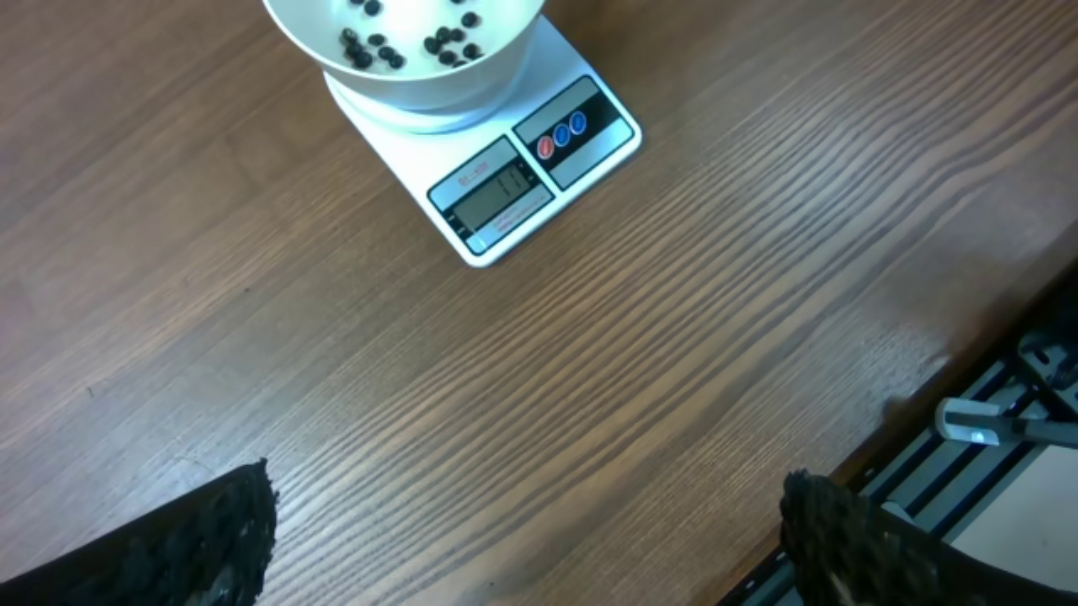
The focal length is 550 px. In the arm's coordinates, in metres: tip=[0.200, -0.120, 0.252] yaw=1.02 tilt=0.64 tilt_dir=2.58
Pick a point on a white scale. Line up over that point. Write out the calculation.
White scale: at (492, 175)
Going straight down, the gripper lands at: (535, 431)
Error right in the image ≈ -0.031 m
Error up in the image ≈ 0.165 m
Image right, in the arm's axes = (cos(yaw), sin(yaw)) = (cos(1.02), sin(1.02)) = (0.523, 0.852)
Image up, in the arm's axes = (-sin(yaw), cos(yaw)) = (-0.852, 0.523)
Move = error right × image right + error up × image up = -0.031 × (0.523, 0.852) + 0.165 × (-0.852, 0.523) = (-0.157, 0.060) m
Goal = tip + move = (0.200, -0.120) + (-0.157, 0.060) = (0.043, -0.060) m
Length of the move = √((-0.157)² + 0.060²) = 0.168 m
Already lined up (within 0.02 m)? 0.168 ≥ 0.02, so no
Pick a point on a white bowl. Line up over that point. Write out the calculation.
White bowl: at (428, 86)
Going straight down, the gripper lands at: (535, 431)
Error right in the image ≈ -0.060 m
Error up in the image ≈ 0.184 m
Image right, in the arm's axes = (cos(yaw), sin(yaw)) = (cos(1.02), sin(1.02)) = (0.523, 0.852)
Image up, in the arm's axes = (-sin(yaw), cos(yaw)) = (-0.852, 0.523)
Move = error right × image right + error up × image up = -0.060 × (0.523, 0.852) + 0.184 × (-0.852, 0.523) = (-0.188, 0.045) m
Goal = tip + move = (0.200, -0.120) + (-0.188, 0.045) = (0.012, -0.075) m
Length of the move = √((-0.188)² + 0.045²) = 0.193 m
Already lined up (within 0.02 m)? 0.193 ≥ 0.02, so no
